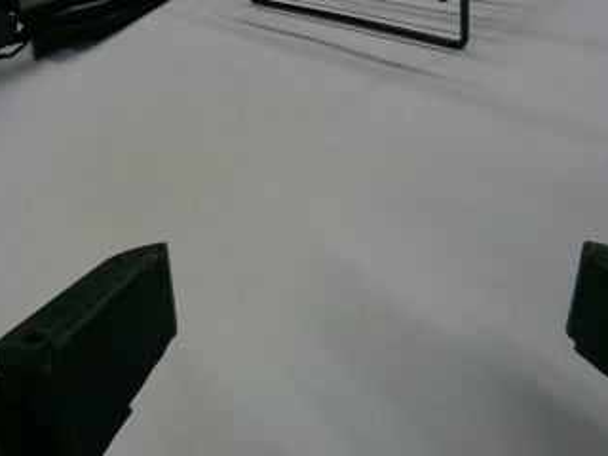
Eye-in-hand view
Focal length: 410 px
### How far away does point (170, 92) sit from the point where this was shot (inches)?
about 11.3 in

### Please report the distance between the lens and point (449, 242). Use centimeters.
about 15.2 cm

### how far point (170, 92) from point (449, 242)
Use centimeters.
about 22.0 cm

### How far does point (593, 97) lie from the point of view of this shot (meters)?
about 0.176 m

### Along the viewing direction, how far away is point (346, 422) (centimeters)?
about 12.4 cm

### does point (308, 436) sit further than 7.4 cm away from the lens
yep

